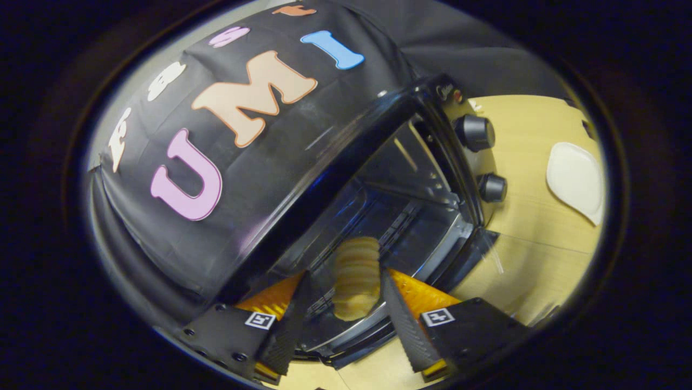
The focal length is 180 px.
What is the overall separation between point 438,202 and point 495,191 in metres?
0.071

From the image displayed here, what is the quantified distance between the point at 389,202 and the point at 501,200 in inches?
7.68

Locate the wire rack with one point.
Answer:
(399, 223)

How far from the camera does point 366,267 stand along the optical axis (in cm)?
14.1

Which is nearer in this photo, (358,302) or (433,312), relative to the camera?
(433,312)

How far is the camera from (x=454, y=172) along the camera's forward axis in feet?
0.399

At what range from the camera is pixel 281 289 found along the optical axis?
10.0cm

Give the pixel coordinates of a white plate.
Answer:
(576, 181)

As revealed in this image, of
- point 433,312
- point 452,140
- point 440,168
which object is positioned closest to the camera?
point 433,312

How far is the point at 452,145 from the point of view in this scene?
0.106m

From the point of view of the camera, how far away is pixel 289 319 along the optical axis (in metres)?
0.067

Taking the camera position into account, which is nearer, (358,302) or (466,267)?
(358,302)

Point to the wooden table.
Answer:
(541,260)

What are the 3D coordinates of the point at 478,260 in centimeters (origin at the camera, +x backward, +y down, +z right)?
(-14.2, 8.0, 14.6)

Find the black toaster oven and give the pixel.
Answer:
(346, 162)

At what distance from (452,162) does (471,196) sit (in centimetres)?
4.6

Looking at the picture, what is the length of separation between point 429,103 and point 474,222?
0.143 metres

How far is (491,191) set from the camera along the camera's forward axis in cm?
12.5

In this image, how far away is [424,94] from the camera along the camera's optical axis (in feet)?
0.290

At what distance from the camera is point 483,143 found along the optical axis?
9.7cm

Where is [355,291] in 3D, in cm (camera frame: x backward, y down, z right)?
(-12.4, 8.9, 0.7)
